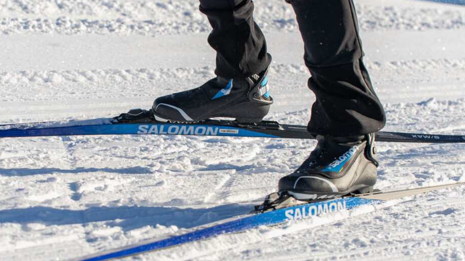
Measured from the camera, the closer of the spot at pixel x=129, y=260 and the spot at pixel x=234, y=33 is the spot at pixel x=129, y=260.
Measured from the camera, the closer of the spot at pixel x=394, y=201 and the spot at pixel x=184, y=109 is the spot at pixel x=394, y=201.
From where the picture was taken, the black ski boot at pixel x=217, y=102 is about 1.62 metres away.
